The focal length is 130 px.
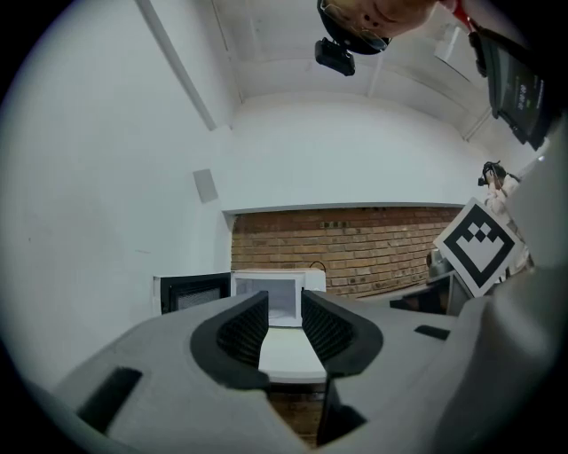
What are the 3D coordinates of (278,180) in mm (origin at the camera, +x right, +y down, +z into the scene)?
(-45, -330, 921)

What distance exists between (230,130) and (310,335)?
1.520m

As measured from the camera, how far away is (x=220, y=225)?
89.9cm

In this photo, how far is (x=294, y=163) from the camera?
3.095ft

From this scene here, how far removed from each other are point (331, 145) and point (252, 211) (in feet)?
2.692

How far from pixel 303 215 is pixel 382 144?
0.974m

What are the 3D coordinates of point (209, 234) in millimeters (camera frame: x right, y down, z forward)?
(-501, 53, 828)

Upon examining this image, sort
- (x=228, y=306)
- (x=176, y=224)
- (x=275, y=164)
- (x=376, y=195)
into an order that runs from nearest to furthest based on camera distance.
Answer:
(x=228, y=306), (x=176, y=224), (x=376, y=195), (x=275, y=164)

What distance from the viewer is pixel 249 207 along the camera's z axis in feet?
2.949

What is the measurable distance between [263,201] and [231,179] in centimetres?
34.3

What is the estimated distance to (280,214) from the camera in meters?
1.039

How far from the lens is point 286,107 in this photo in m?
1.169

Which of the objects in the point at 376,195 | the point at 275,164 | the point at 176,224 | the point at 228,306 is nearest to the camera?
the point at 228,306

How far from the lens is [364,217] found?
95.5 cm

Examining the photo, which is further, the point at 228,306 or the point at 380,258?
the point at 380,258

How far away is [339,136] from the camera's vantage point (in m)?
0.976

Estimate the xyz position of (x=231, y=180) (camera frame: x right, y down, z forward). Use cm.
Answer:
(-41.4, -35.9, 96.6)

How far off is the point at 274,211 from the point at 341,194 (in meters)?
0.510

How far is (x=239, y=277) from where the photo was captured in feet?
1.900

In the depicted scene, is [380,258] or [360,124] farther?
[360,124]

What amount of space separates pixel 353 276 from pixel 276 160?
3.391 feet

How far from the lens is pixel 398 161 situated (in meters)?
0.865

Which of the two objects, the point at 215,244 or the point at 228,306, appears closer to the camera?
the point at 228,306
